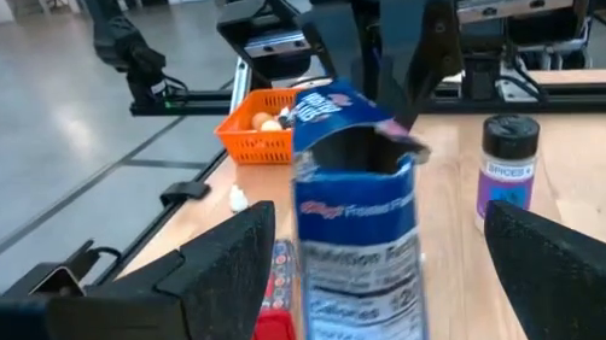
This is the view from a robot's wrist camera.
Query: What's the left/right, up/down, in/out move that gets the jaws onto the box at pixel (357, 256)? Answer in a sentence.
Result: Move 6 millimeters left, 4 millimeters down and 14 millimeters back.
